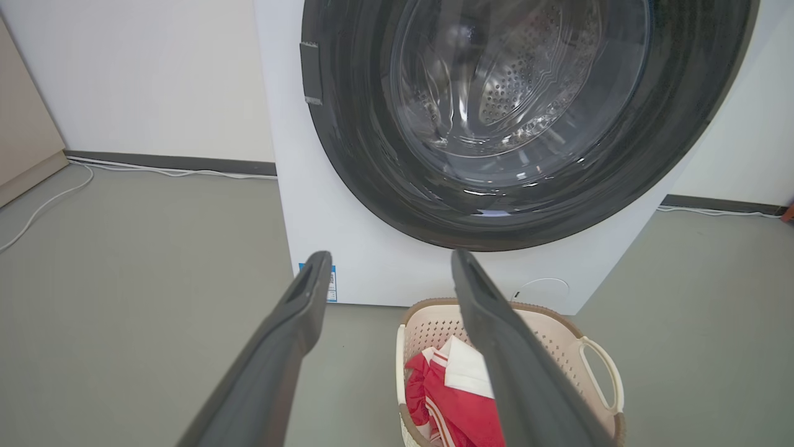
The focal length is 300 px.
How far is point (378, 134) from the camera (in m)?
0.41
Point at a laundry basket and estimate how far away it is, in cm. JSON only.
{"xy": [431, 325], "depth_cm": 53.9}
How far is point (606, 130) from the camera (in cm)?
40.3
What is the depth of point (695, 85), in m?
0.34
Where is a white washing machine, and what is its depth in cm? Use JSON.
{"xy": [492, 121], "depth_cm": 45.5}
